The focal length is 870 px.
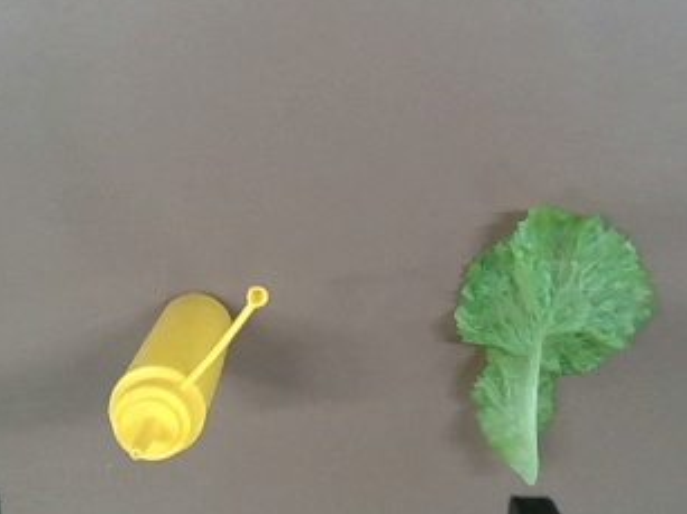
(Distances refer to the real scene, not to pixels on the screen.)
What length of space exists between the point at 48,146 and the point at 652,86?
1.243 feet

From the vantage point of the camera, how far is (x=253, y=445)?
23.04 inches

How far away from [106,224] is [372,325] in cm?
18.3

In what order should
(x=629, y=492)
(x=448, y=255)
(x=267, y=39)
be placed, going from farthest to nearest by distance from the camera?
1. (x=629, y=492)
2. (x=448, y=255)
3. (x=267, y=39)

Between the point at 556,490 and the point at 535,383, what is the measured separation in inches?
3.84

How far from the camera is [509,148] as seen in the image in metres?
0.544

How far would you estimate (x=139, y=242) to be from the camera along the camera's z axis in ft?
1.804

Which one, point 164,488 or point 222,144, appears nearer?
point 222,144

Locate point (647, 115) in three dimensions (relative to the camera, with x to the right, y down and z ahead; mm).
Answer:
(190, -89, 542)

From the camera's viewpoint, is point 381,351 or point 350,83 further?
point 381,351

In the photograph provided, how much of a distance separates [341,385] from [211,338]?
0.400 feet

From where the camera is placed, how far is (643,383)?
58.4 centimetres

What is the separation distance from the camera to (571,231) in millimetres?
546

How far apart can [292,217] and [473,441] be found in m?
0.194

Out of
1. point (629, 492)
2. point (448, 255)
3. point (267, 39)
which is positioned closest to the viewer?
point (267, 39)

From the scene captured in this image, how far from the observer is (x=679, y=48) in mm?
533

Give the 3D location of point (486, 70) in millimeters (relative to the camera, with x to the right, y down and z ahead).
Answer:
(88, -116, 532)

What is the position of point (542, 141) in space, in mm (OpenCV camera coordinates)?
(125, -73, 544)

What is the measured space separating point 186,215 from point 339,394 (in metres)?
0.155

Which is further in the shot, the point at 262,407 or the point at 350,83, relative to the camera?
the point at 262,407

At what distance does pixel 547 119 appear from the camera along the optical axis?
1.773ft

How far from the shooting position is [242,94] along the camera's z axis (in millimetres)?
530

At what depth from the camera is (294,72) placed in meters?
0.528
